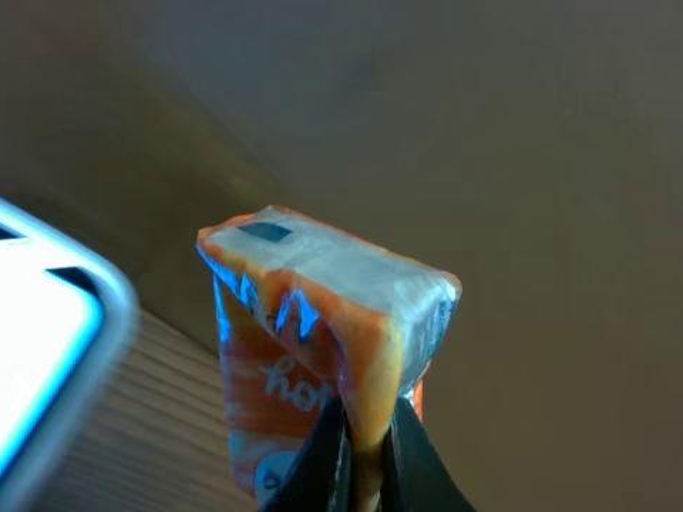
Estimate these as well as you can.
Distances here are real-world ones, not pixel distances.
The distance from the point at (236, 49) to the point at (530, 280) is 163 millimeters.
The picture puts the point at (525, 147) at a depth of 174 millimeters.
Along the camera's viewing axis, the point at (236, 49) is 170 millimeters out.
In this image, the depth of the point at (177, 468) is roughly 243 millimeters.
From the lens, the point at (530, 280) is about 217 millimeters away.
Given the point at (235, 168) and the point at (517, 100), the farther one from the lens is the point at (235, 168).
